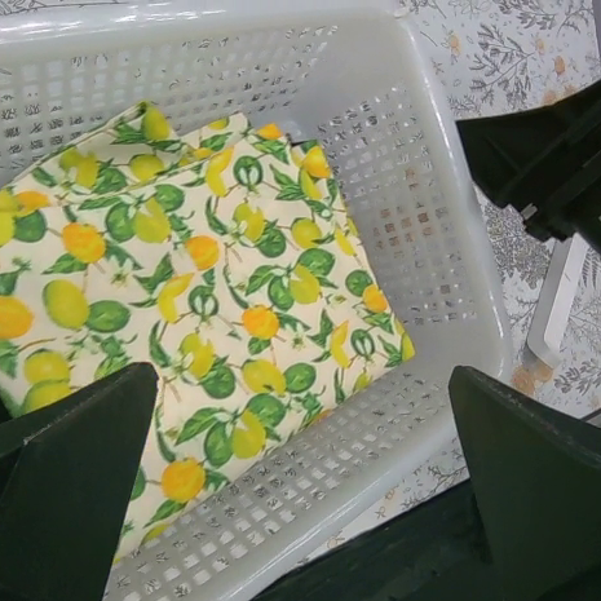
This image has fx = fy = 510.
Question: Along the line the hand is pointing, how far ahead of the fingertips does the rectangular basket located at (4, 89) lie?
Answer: 13.5 centimeters

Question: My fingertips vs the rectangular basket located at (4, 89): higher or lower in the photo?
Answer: lower

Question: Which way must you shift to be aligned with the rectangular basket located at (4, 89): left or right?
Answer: left

